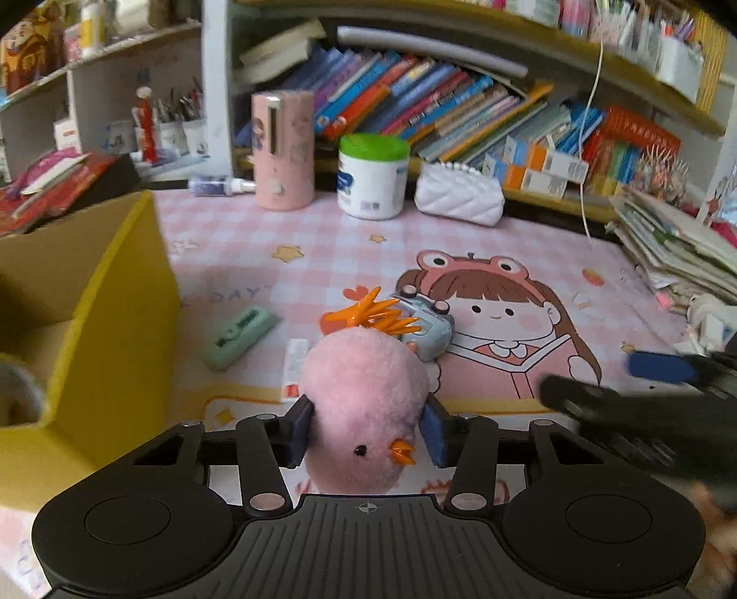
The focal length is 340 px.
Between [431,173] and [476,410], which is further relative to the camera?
[431,173]

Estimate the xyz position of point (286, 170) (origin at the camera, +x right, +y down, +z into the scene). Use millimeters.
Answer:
(-109, -193, 412)

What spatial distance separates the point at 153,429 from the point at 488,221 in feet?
1.503

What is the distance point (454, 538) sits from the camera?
5.0cm

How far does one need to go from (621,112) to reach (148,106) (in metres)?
0.858

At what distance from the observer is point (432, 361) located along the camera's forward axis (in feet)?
0.907

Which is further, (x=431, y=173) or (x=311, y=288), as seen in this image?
(x=431, y=173)

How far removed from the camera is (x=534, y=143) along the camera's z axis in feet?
1.563

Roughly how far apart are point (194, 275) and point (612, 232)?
0.665 m

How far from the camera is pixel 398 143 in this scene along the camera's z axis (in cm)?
41.7

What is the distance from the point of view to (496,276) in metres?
0.379

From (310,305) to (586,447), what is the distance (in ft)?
0.879

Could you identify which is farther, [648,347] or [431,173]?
[431,173]

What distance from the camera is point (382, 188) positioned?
1.357 ft

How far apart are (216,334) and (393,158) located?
29.1 centimetres

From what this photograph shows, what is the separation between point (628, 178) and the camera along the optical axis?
0.545 m

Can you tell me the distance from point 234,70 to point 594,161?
25.43 inches

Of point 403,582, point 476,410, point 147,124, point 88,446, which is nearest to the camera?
point 403,582

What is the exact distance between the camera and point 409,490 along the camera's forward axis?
0.196m

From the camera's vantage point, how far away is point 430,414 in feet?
0.405

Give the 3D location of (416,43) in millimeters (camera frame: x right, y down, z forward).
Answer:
(70, -414, 393)

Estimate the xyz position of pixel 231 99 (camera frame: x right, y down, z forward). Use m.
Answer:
(-0.214, -0.339, 0.423)

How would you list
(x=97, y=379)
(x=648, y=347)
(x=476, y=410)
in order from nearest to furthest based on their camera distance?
(x=97, y=379) → (x=476, y=410) → (x=648, y=347)
